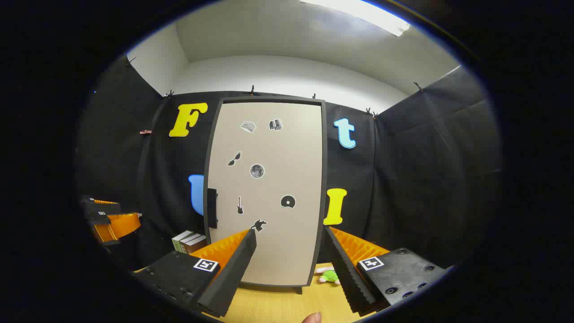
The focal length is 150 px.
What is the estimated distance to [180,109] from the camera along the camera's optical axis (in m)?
0.81

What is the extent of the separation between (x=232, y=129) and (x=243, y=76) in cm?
109.4

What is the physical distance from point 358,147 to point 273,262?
123.2cm

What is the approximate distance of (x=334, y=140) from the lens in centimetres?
125.4

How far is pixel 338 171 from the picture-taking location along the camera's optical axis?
1.22 metres

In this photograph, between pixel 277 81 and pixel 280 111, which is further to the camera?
pixel 277 81

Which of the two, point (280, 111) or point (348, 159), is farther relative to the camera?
point (348, 159)

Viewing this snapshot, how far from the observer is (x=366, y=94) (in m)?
1.79

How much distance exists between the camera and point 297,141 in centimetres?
45.6

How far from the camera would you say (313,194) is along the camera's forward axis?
0.43 metres

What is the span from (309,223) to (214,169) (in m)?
0.36

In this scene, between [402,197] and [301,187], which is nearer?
[301,187]

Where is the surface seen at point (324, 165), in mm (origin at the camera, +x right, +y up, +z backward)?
(115, -1, -442)

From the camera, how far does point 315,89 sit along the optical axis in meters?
1.45

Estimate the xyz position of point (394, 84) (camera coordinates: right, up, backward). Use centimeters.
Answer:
(199.5, 170.8, -171.7)

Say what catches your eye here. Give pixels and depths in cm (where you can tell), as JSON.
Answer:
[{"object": "handle", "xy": [211, 208], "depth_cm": 40.6}, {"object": "books", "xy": [189, 242], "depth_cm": 43.8}, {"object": "small green soft toy", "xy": [329, 276]}, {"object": "door", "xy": [269, 193], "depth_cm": 42.8}, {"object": "table", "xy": [278, 307]}]

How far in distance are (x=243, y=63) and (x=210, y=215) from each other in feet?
5.28

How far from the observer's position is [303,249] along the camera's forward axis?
1.304 ft
